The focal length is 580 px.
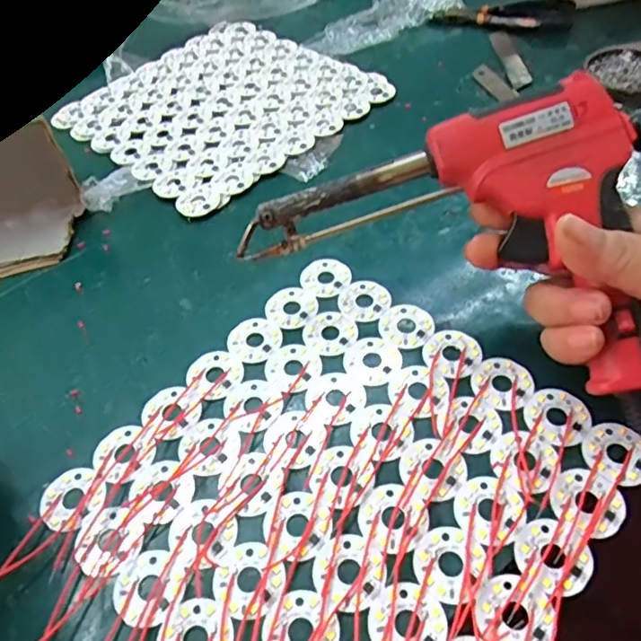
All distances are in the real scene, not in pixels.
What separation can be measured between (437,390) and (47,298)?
0.252m

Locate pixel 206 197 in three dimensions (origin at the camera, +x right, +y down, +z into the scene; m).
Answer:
(-0.082, -0.089, 0.418)

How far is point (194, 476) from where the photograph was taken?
0.285m

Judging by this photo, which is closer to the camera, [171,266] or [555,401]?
[555,401]

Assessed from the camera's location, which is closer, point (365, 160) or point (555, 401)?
point (555, 401)

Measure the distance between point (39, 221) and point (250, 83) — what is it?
0.734 feet

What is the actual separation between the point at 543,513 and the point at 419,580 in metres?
0.064

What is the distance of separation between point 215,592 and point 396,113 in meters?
0.383

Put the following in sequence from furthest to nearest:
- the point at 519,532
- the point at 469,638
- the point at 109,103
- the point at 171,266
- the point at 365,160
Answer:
the point at 109,103, the point at 365,160, the point at 171,266, the point at 519,532, the point at 469,638

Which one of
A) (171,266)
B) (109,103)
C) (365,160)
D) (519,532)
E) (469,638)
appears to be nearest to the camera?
(469,638)

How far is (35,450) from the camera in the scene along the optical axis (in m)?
0.303

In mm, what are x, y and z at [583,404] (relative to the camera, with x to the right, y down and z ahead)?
(131, 42, 290)

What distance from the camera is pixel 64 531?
0.894ft

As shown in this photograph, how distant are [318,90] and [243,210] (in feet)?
0.510

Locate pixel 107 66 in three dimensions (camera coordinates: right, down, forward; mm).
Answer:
(-201, -239, 546)

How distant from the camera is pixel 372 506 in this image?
0.878 ft

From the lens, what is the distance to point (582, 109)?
273mm

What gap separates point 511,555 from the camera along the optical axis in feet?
0.823

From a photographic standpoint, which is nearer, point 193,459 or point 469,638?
point 469,638

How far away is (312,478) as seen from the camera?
27.9 centimetres

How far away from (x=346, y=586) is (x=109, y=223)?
0.973ft

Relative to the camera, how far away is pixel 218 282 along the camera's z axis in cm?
36.9

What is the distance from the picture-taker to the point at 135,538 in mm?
268
